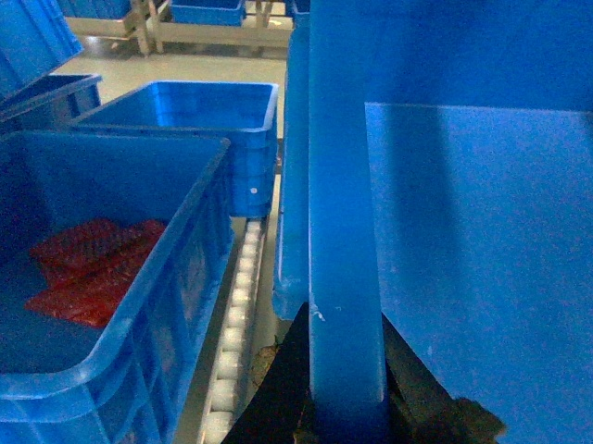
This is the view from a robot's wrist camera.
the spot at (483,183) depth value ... 29.1 cm
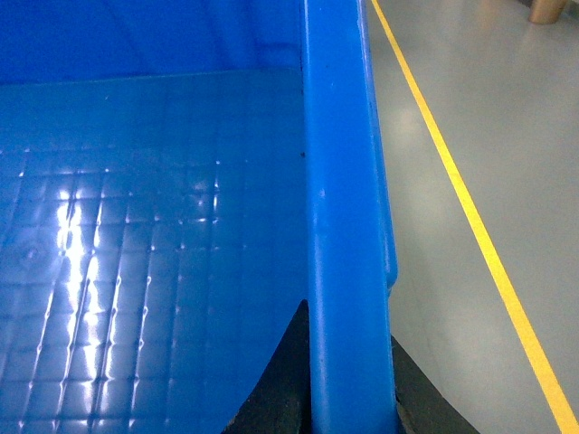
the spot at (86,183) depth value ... 27.1 cm
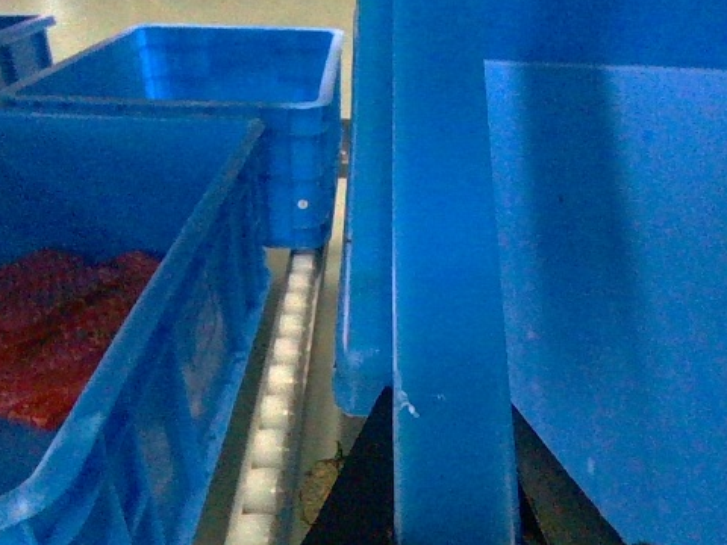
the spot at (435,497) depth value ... 7.1 cm
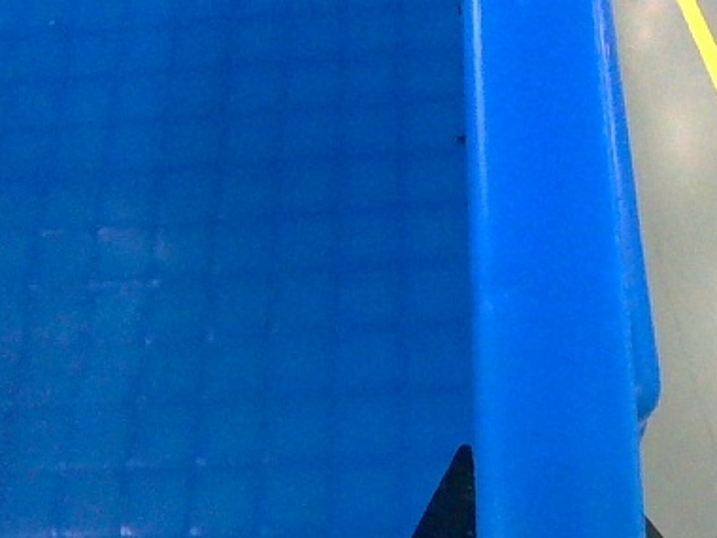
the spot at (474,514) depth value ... 7.3 cm
